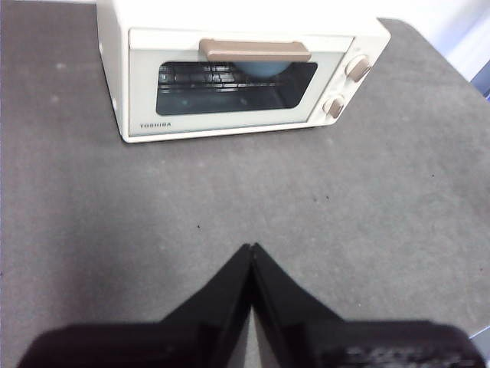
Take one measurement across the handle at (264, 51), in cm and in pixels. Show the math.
Real size ~ 13.1 cm
Edge pixels: (199, 49), (310, 53)
Size in pixels = sqrt((310 - 199)**2 + (53 - 49)**2) = 111 px
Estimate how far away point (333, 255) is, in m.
0.494
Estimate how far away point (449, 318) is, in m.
0.486
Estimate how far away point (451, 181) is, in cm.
66.4
